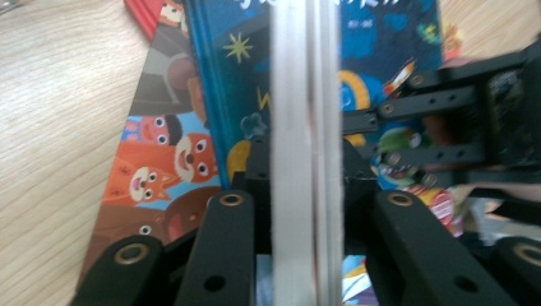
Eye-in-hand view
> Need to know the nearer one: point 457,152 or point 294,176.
point 294,176
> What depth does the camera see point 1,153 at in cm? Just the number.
14.4
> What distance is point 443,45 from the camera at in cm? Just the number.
25.6
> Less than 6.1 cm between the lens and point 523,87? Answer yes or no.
No
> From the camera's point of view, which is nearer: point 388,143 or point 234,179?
point 234,179
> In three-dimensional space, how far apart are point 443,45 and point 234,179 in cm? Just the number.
26.0
